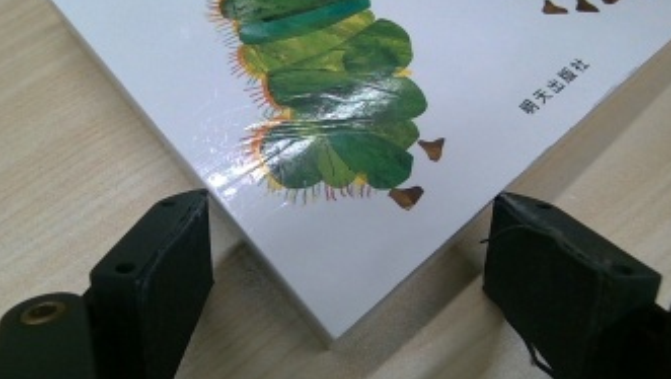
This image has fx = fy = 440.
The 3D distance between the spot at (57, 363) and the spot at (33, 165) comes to 0.087 m.
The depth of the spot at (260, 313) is 0.101 m.
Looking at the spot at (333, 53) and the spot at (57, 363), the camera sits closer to the spot at (57, 363).
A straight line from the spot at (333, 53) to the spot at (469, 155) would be 0.041 m long.
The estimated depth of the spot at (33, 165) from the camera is 0.116 m.
